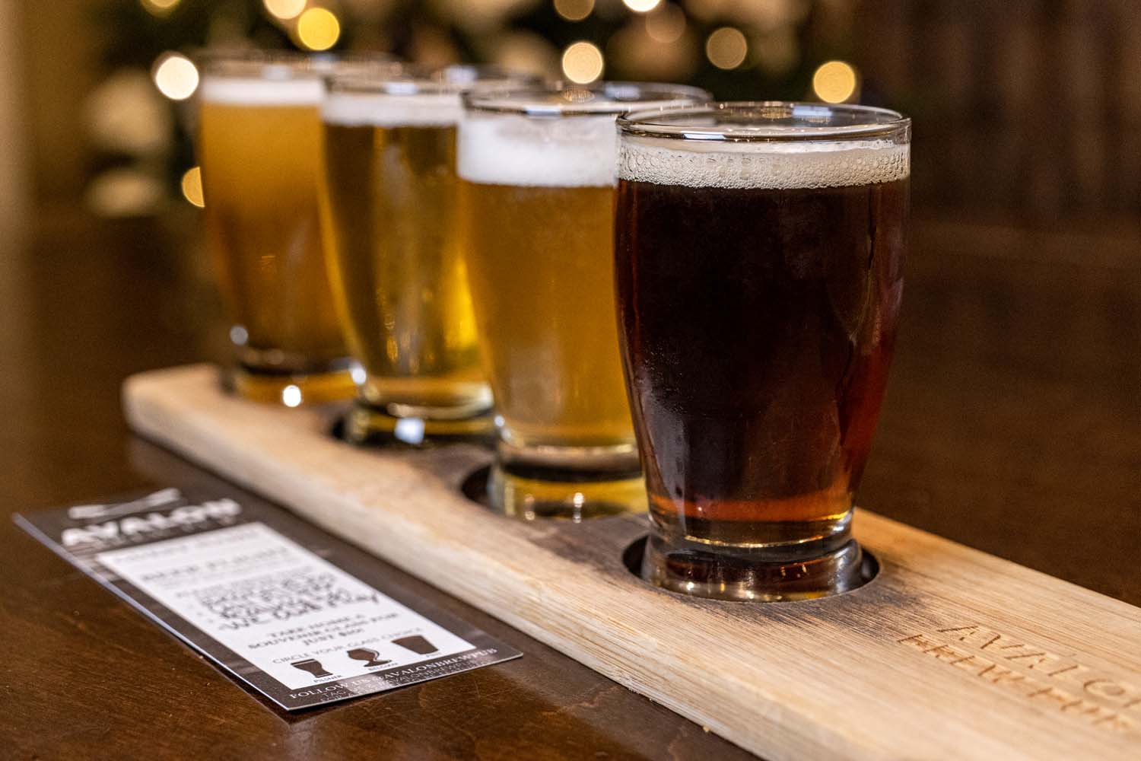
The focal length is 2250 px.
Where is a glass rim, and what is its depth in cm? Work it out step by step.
Location: (761, 130)
Endpoints: (618, 123), (910, 121)
Size in the image = √((910 - 618)² + (123 - 121)²) = 292 px
True size ≈ 5.8 cm
Distance = focal length · true size / size in the image = 2250 · 5.8 / 292 = 44.7 cm
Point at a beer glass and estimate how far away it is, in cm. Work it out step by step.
Location: (759, 332)
Endpoints: (745, 599), (769, 103)
Size in the image = √((769 - 745)² + (599 - 103)²) = 497 px
True size ≈ 9.8 cm
Distance = focal length · true size / size in the image = 2250 · 9.8 / 497 = 44.4 cm
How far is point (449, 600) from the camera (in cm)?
48.3
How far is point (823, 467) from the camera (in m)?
0.452
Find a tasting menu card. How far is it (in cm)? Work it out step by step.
Location: (266, 594)
Endpoints: (16, 516), (509, 660)
Size in the image = √((509 - 16)² + (660 - 516)²) = 514 px
True size ≈ 11.0 cm
Distance = focal length · true size / size in the image = 2250 · 11.0 / 514 = 48.2 cm
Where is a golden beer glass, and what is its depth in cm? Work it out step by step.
Location: (554, 291)
Endpoints: (543, 89), (564, 517)
Size in the image = √((564 - 543)² + (517 - 89)²) = 429 px
True size ≈ 9.6 cm
Distance = focal length · true size / size in the image = 2250 · 9.6 / 429 = 50.3 cm
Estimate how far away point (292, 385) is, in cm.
63.7
